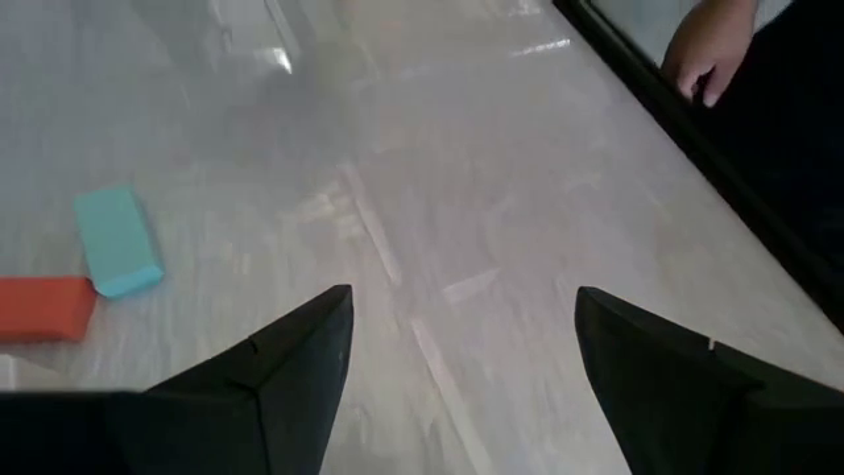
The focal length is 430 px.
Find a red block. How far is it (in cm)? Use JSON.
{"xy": [45, 302], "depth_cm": 21.1}
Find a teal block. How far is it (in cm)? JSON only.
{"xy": [121, 256], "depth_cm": 22.7}
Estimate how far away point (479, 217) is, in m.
0.283
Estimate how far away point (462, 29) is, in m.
0.380
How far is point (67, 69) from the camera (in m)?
0.305
